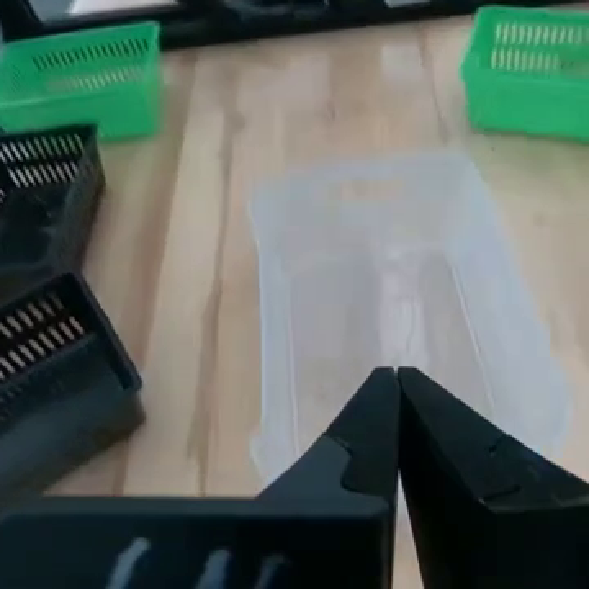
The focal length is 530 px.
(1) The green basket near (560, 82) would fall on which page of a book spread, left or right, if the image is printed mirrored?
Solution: left
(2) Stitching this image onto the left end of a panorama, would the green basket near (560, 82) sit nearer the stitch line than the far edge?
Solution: yes
